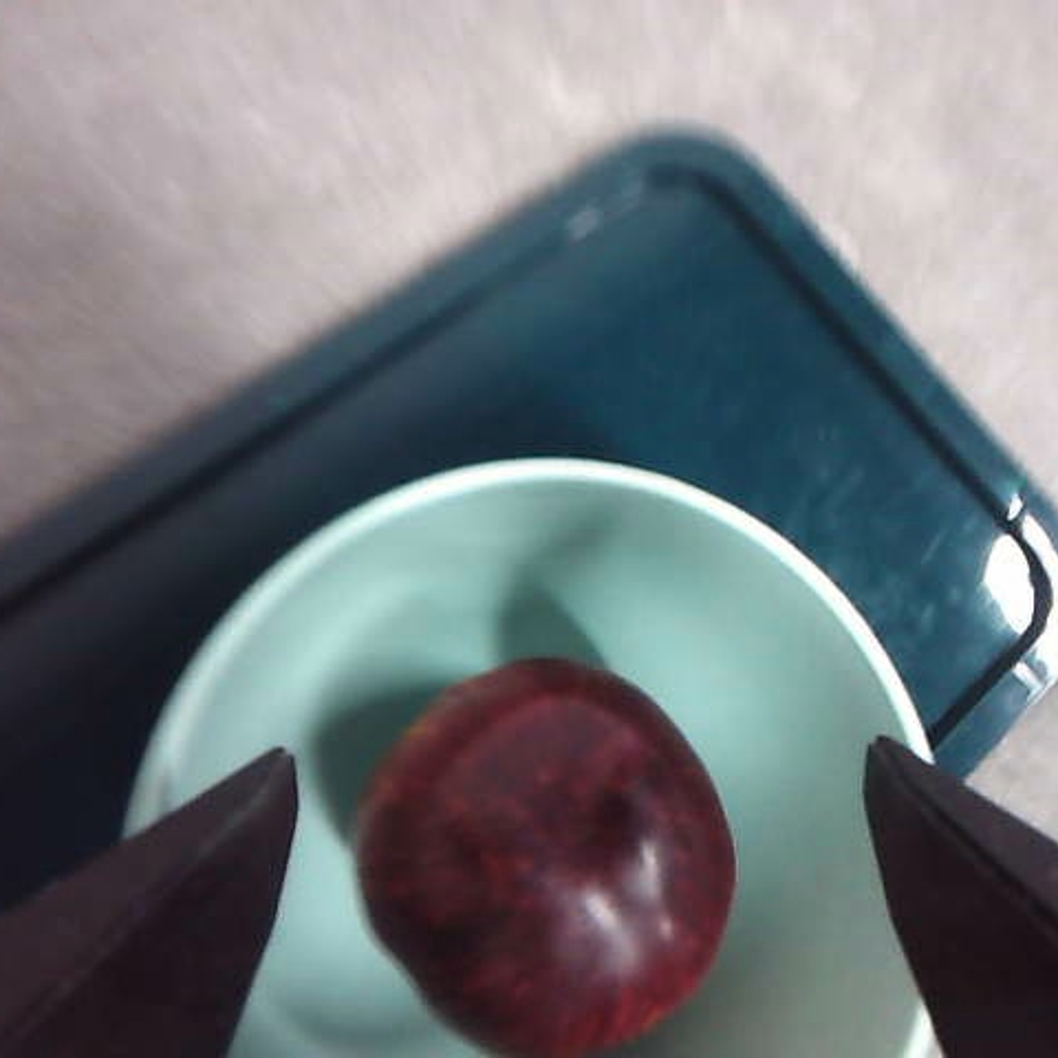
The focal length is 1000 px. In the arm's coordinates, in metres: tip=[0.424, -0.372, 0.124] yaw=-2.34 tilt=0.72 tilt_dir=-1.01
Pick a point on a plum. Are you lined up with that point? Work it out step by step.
Plum: at (543, 856)
Where the gripper would land if lowered vertically: (552, 791)
Offset right in the picture: about -0.002 m
Offset up in the picture: about -0.008 m
Picture right, in the arm's axes = (cos(yaw), sin(yaw)) = (cos(-2.34), sin(-2.34)) = (-0.696, -0.718)
Picture up, in the arm's axes = (-sin(yaw), cos(yaw)) = (0.718, -0.696)
Move = offset right * picture right + offset up * picture up = -0.002 * (-0.696, -0.718) + (-0.008) * (0.718, -0.696) = (-0.004, 0.007) m
Target = tip + move = (0.424, -0.372) + (-0.004, 0.007) = (0.420, -0.365) m
Distance to move = sqrt((-0.004)^2 + 0.007^2) = 0.008 m
Lined up (within 0.02 m)? 0.008 < 0.02, so yes
